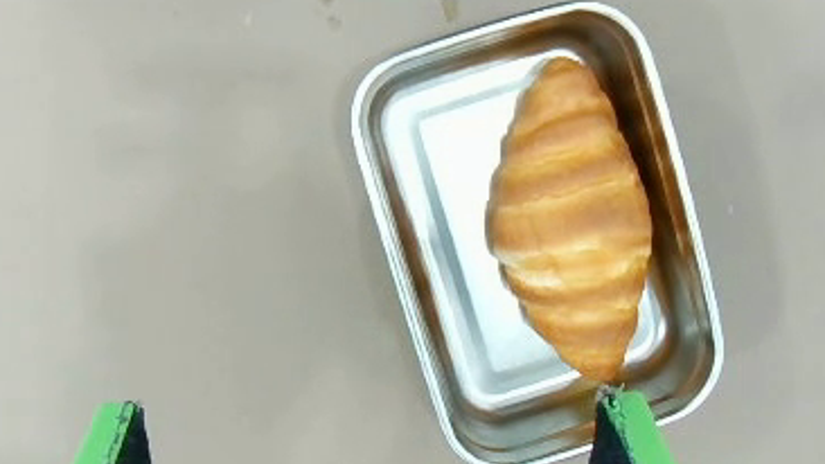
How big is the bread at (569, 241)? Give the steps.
Actual size ~ 13.6 cm
Edge pixels: (569, 59), (569, 363)
Apparent size = 363 - 59 = 304 px
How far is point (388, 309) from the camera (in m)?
0.384
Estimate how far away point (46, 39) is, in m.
0.381
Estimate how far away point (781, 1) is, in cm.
35.8
